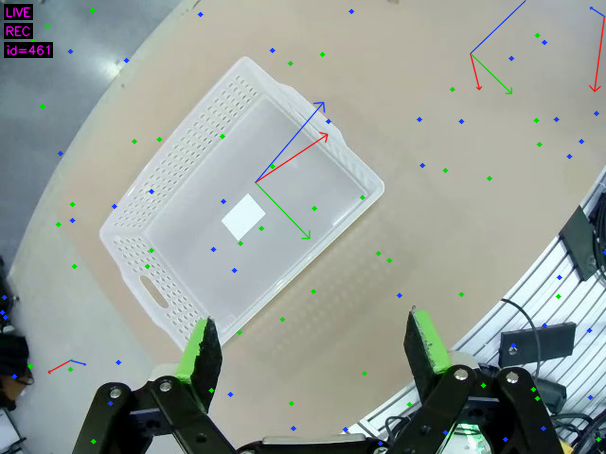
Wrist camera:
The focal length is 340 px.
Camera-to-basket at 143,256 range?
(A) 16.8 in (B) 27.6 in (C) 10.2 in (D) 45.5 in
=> A
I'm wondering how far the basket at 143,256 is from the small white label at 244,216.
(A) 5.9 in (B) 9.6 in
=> A
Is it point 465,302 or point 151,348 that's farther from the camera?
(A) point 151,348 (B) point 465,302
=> A
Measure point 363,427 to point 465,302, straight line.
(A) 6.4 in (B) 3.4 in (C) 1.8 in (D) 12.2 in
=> D
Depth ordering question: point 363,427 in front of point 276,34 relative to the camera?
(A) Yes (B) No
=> B
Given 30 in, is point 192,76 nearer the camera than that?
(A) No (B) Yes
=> B
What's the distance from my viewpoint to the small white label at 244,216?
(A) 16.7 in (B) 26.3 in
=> A
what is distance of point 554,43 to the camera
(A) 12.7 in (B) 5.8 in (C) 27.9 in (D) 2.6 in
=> A
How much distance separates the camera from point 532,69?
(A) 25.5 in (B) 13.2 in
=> B
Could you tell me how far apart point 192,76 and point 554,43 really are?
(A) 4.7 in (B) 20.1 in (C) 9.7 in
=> B
